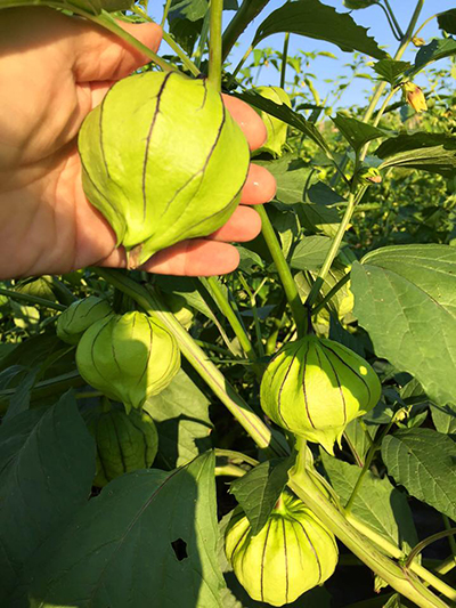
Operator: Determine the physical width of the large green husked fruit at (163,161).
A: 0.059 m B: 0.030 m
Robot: A
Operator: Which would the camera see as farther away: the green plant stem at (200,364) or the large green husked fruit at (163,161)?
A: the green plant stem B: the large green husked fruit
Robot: A
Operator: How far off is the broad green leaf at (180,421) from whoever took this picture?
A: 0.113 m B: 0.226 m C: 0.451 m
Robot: C
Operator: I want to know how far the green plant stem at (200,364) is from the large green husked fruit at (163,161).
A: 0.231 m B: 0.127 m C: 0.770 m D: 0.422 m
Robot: B
